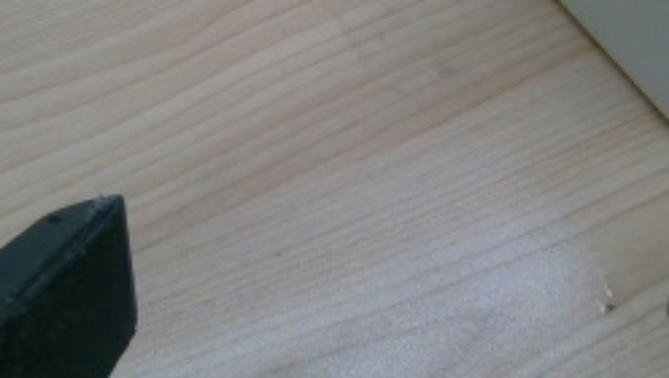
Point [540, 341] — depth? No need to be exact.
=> Around 14 cm
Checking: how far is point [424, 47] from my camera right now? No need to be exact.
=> Around 19 cm
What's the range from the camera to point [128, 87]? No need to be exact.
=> Around 19 cm
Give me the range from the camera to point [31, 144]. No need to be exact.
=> Around 18 cm
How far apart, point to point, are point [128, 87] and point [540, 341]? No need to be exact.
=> Around 15 cm
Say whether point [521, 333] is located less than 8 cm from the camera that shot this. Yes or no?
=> No
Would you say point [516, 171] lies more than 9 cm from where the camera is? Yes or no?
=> Yes
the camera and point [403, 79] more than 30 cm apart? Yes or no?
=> No
